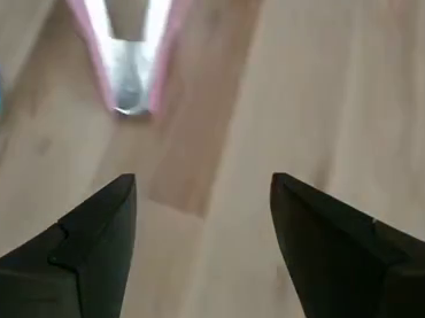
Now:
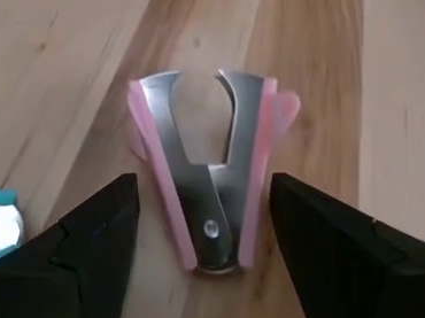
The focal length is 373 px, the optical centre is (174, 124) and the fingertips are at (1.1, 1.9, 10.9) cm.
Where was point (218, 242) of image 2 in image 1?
[134, 94]
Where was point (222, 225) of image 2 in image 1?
[137, 83]
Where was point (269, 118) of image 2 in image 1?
[178, 11]
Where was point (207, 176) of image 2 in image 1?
[127, 48]
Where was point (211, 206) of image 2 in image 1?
[130, 70]
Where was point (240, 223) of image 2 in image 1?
[150, 82]
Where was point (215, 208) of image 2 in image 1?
[133, 71]
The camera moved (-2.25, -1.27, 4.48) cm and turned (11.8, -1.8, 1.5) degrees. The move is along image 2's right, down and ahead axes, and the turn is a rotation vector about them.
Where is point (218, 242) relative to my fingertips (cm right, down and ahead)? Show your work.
Same point in image 1: (134, 94)
Lens distortion: small
Without the rotation = (134, 94) rotated by (-11.8, 1.8, -1.5) degrees = (146, 172)
Disparity in x = 146 - 218 = -72 px
Pixels from centre = 146 - 174 = -28 px
Depth = (focal length * move right - pixels from centre * move ahead) / disparity = (373 * (-2.25) - (-28) * 4.48) / (-72) = (-839.25 - (-125.44)) / (-72) = -713.81 / (-72) = 9.9 cm
Right of the camera = (x - centre x) * depth / focal length = (218 - 174) * 9.9 / 373 = 1.2 cm
Down from the camera = (y - centre y) * depth / focal length = (242 - 124) * 9.9 / 373 = 3.1 cm
From the fingertips = (right, down, depth) - fingertips = (1.2, 3.1, 9.9) - (1.1, 1.9, 10.9) = (0.1, 1.2, -1.0) cm
Between the fingers? yes
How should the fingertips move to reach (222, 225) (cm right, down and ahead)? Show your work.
Same point in image 1: (137, 83)
Lens distortion: small
Without the rotation = (137, 83) rotated by (-11.8, 1.8, -1.5) degrees = (149, 161)
Disparity in x = 149 - 222 = -73 px
Pixels from centre = 149 - 174 = -25 px
Depth = (focal length * move right - pixels from centre * move ahead) / disparity = (373 * (-2.25) - (-25) * 4.48) / (-73) = (-839.25 - (-112)) / (-73) = -727.25 / (-73) = 10.0 cm
Right of the camera = (x - centre x) * depth / focal length = (222 - 174) * 10.0 / 373 = 1.3 cm
Down from the camera = (y - centre y) * depth / focal length = (225 - 124) * 10.0 / 373 = 2.7 cm
From the fingertips = (right, down, depth) - fingertips = (1.3, 2.7, 10.0) - (1.1, 1.9, 10.9) = (0.2, 0.8, -0.9) cm
Between the fingers? yes
